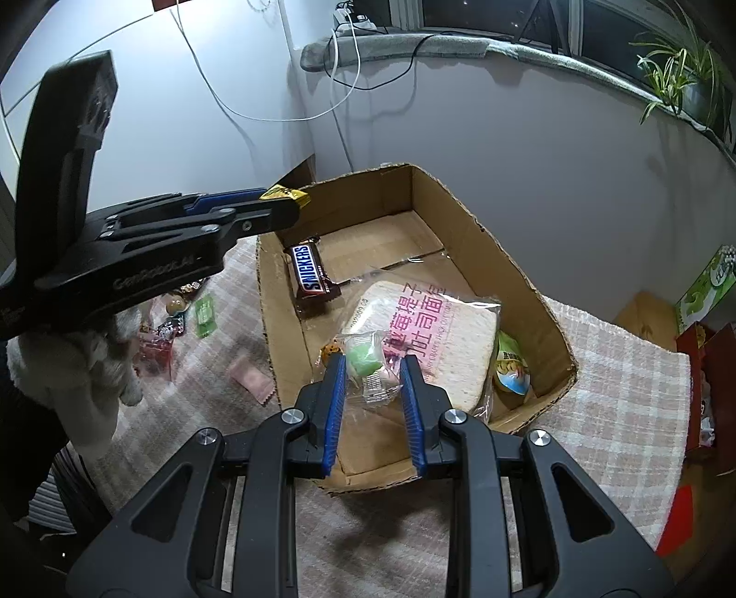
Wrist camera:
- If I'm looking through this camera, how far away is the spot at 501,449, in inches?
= 2.6
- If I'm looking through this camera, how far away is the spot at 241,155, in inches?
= 20.9
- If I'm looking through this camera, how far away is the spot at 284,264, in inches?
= 10.7
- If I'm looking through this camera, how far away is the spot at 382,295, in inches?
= 7.8
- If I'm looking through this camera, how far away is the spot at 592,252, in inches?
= 19.8
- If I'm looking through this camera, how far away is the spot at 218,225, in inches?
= 4.4
